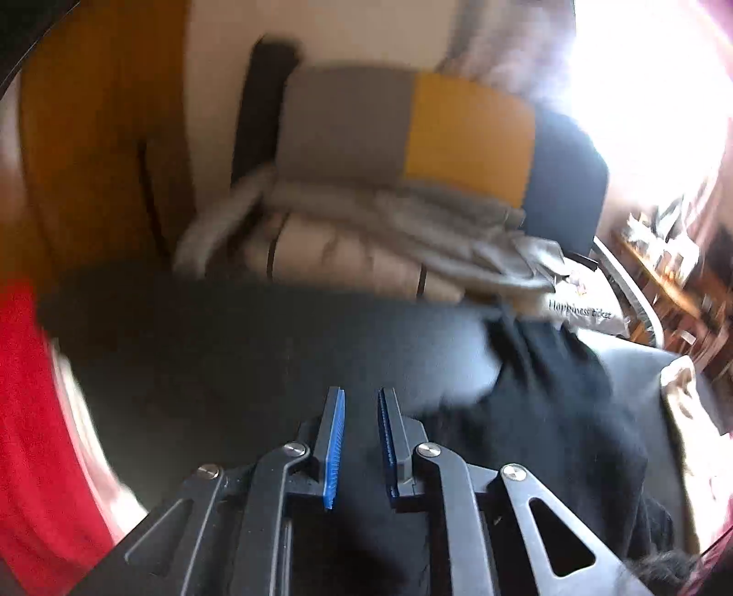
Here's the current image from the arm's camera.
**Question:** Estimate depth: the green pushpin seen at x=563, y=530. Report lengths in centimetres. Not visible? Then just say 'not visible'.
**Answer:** not visible

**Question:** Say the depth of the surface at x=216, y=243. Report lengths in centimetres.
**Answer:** 50.2 cm

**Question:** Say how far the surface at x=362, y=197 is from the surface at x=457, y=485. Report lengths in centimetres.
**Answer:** 71.1 cm

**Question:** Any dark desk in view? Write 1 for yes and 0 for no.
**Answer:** 1

